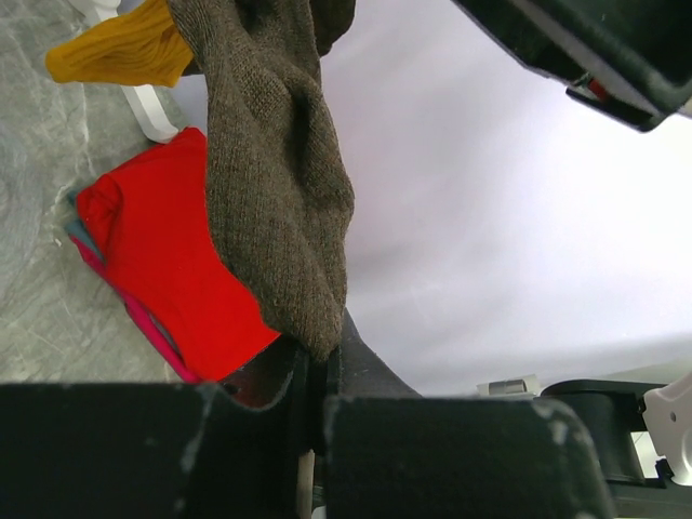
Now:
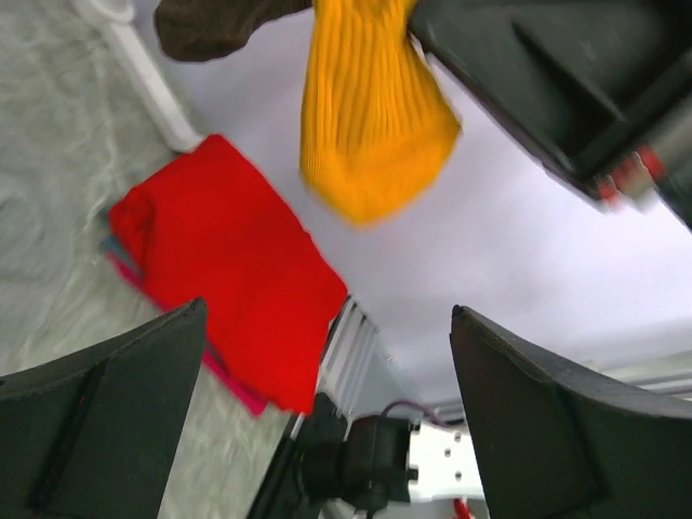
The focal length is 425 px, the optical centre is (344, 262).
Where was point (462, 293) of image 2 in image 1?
[418, 302]
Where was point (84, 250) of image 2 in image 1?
[49, 231]
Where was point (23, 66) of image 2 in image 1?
[0, 42]
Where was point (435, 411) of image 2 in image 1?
hidden
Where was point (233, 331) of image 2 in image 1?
[191, 321]
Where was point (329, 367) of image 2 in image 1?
hidden
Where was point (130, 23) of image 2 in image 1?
[116, 8]
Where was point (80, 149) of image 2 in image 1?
[53, 131]
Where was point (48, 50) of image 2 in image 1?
[27, 27]
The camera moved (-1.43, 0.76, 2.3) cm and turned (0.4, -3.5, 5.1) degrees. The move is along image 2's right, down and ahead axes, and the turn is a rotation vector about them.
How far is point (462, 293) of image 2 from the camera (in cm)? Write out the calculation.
Match in image 1: (418, 302)
Lens distortion: small
Without the rotation = (418, 302) rotated by (-0.4, 3.5, -5.1) degrees = (449, 298)
Parallax in x = 449 − 462 = -13 px
Pixels from centre = 449 − 344 = 105 px
Depth = (focal length × move right − pixels from centre × move ahead) ÷ parallax = (425 × (-1.43) − 105 × 2.3) ÷ (-13) = (-607.75 − 241.5) ÷ (-13) = -849.25 ÷ (-13) = 65.3 cm
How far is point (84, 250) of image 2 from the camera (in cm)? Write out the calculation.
Match in image 1: (49, 231)
Lens distortion: small
Without the rotation = (49, 231) rotated by (-0.4, 3.5, -5.1) degrees = (85, 259)
Parallax in y = 259 − 250 = 9 px, too small to triangulate
Depth ≈ 37.8 cm
